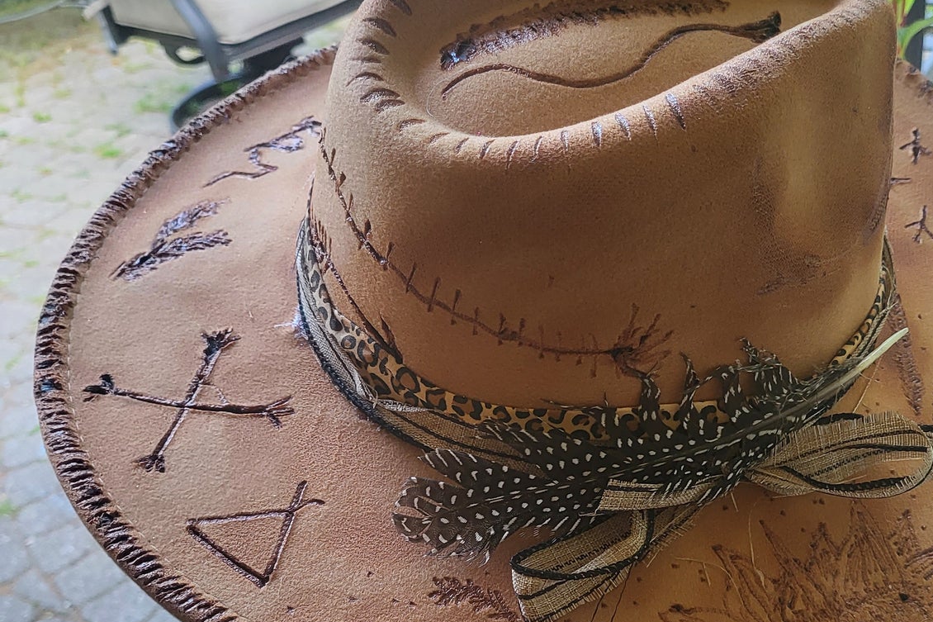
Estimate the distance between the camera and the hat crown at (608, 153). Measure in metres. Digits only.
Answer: 0.523
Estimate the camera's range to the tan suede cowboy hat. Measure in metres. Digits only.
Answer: 0.558
